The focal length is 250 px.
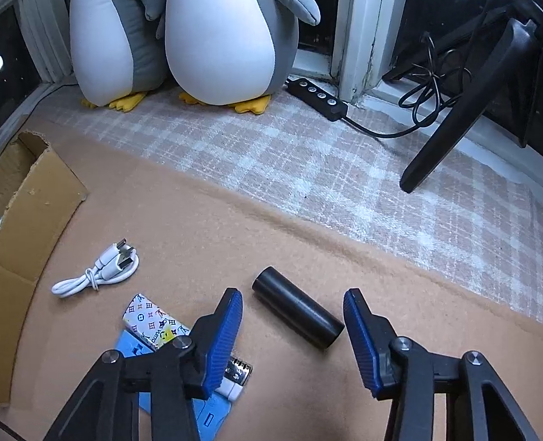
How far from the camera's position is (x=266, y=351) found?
0.404 ft

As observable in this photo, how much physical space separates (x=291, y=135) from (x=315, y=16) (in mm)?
103

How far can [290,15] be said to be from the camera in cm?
15.6

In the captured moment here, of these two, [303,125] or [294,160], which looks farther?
[303,125]

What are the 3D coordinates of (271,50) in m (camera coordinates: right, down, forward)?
(-0.003, -0.138, 0.173)

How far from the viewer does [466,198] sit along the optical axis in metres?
0.166

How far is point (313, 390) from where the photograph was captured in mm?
110

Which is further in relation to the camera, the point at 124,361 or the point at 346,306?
the point at 346,306

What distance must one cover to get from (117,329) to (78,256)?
0.074m

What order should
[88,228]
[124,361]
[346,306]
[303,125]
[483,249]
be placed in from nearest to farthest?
[124,361]
[346,306]
[483,249]
[88,228]
[303,125]

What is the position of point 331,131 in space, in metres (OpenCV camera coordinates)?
(0.051, -0.078, 0.207)

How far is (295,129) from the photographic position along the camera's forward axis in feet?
0.687

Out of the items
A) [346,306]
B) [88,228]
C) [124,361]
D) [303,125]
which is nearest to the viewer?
[124,361]

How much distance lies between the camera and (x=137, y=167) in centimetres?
19.8

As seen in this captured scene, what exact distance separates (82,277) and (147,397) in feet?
0.298

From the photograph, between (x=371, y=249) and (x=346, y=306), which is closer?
(x=346, y=306)

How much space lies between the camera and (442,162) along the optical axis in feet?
0.611

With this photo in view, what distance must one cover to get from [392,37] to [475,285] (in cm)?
23.0

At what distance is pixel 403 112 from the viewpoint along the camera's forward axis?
21.5 cm

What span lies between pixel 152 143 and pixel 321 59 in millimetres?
204

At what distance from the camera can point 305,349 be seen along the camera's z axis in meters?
0.122

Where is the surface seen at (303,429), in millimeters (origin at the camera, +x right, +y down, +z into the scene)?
(15, 110, 99)

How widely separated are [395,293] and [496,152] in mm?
214
